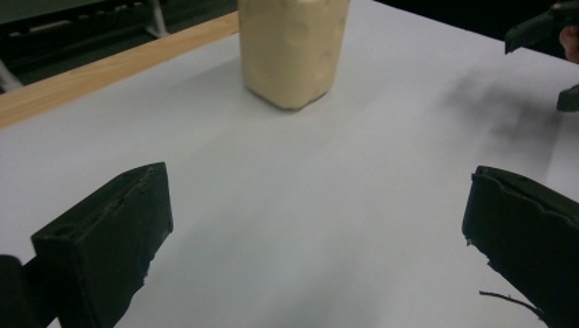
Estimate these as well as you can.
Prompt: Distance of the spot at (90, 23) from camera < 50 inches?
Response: no

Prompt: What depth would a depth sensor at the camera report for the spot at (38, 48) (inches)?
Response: 59.4 inches

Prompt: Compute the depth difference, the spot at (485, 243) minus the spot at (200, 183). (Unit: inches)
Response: -6.1 inches

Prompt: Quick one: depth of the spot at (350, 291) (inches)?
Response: 7.3 inches

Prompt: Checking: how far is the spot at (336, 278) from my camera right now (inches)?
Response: 7.6 inches

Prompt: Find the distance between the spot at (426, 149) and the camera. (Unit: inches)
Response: 11.2 inches

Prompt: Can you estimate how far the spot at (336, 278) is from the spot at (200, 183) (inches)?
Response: 4.9 inches

